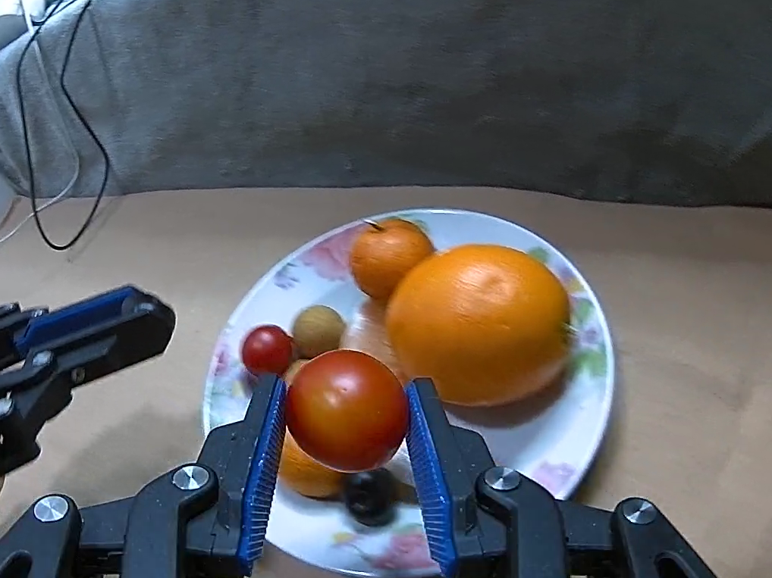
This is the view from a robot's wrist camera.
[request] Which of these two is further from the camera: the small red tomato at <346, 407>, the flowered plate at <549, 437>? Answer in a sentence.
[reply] It would be the flowered plate.
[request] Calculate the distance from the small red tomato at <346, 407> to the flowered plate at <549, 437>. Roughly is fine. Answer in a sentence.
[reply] My estimate is 4 in.
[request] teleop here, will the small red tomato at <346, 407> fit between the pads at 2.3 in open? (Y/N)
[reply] Y
